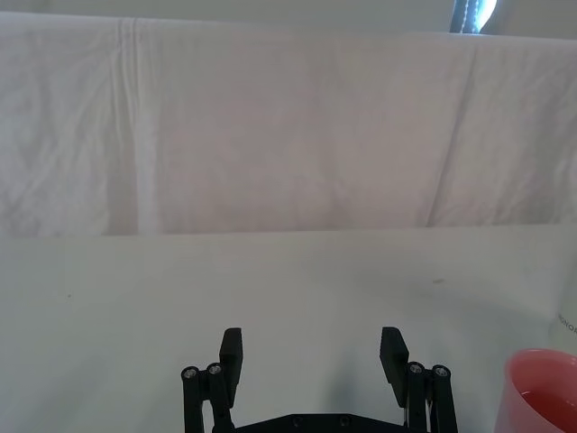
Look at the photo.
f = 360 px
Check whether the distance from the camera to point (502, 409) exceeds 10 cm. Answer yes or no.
yes
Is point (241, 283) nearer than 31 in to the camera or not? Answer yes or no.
yes
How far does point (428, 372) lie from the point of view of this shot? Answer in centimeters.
14.8 cm
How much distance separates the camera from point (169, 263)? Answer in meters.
0.484 m
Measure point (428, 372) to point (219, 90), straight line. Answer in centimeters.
47.2 cm
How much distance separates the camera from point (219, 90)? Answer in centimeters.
51.6 cm
